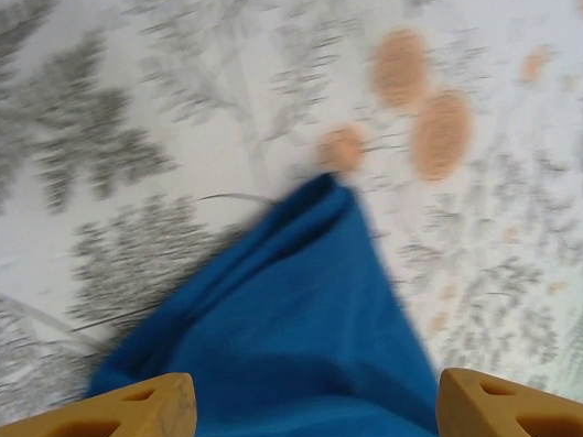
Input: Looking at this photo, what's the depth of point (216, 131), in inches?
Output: The camera is 5.3 inches from point (216, 131).
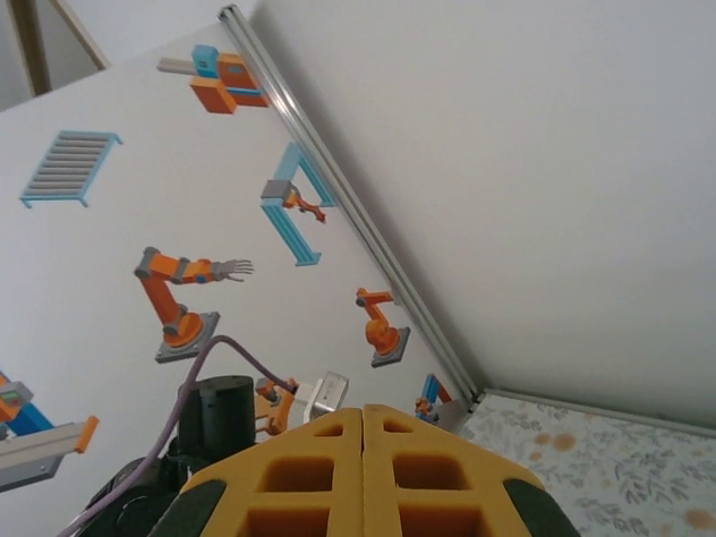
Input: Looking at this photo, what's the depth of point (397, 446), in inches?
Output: The camera is 2.9 inches from point (397, 446).
